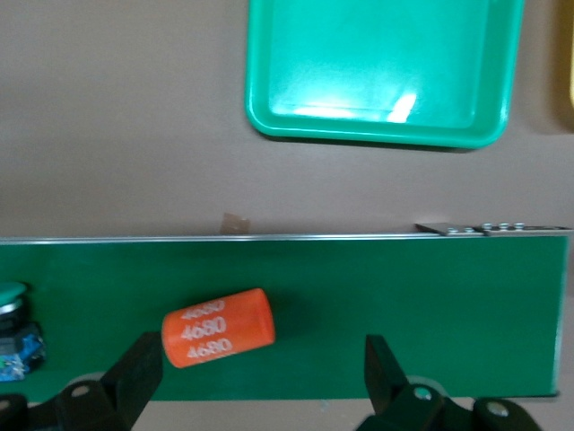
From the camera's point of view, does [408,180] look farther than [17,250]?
Yes

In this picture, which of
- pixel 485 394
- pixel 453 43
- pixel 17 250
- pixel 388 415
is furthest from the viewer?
pixel 453 43

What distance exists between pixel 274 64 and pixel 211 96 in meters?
0.07

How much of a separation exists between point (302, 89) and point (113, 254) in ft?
0.77

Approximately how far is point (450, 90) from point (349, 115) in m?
0.11

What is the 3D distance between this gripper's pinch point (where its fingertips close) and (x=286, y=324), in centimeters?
14.6

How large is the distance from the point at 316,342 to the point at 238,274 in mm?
92

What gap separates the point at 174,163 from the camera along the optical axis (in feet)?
1.18

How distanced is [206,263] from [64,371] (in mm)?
165

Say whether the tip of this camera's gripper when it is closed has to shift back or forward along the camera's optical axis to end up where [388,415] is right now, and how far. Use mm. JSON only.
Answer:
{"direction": "back", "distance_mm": 71}

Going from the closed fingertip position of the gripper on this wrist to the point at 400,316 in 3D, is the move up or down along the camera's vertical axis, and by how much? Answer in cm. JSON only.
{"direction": "down", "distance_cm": 2.8}

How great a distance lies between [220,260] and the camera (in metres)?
0.30

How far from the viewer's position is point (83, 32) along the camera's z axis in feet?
1.12

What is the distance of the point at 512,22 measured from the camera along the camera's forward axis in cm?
32.0

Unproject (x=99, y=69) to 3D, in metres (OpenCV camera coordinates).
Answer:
(-0.192, -0.149, 0.347)

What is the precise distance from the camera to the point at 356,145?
356 mm

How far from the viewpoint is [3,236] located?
0.37 metres

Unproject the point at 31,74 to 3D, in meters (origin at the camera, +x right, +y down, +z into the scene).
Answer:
(-0.260, -0.144, 0.347)

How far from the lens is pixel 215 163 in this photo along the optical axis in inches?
14.13

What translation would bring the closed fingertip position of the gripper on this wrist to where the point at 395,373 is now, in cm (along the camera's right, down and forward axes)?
(4.7, -0.7, -4.6)

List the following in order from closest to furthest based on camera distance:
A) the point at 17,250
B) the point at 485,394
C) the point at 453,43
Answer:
the point at 17,250, the point at 485,394, the point at 453,43

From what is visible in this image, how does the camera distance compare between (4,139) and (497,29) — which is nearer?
(497,29)

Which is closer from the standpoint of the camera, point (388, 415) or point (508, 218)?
point (388, 415)

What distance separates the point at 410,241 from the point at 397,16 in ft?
0.74

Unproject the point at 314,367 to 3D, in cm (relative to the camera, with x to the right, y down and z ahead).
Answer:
(2.2, 13.5, 31.0)

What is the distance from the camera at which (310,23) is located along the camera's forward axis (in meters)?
0.34

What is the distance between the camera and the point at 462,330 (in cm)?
30.8
